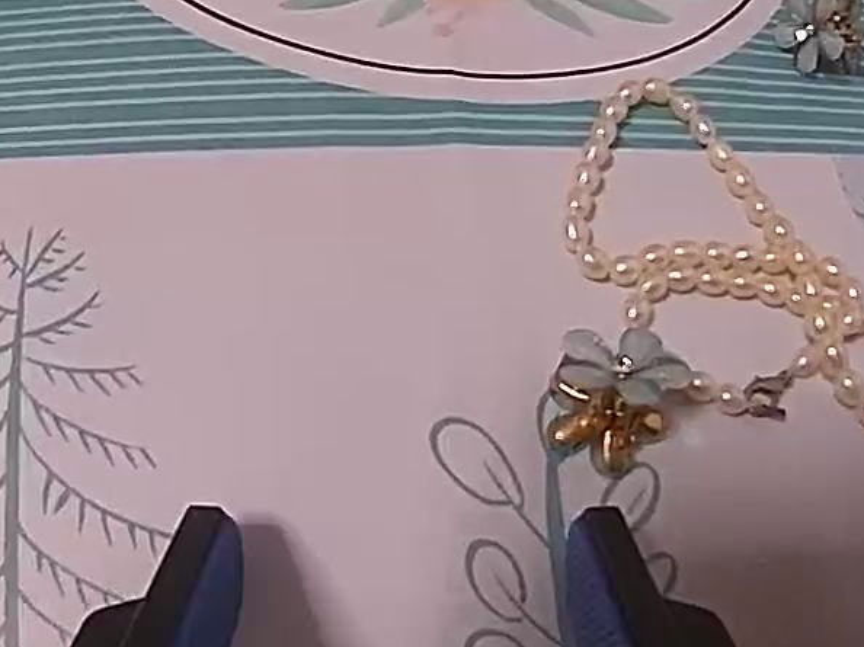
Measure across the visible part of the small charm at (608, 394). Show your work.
Real span ≈ 2.1 cm
Endpoints: (554, 370), (668, 421)
Apparent span = √((668 − 554)² + (421 − 370)²) = 125 px
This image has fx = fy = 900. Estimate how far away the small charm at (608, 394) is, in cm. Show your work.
Distance = focal length × real span ÷ apparent span = 900 × 2.1 ÷ 125 = 15.1 cm
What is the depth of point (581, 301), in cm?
15.4
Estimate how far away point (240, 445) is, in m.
0.136
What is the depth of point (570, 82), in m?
0.178
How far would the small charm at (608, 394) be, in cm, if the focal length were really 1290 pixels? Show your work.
Distance = focal length × real span ÷ apparent span = 1290 × 2.1 ÷ 125 = 21.7 cm
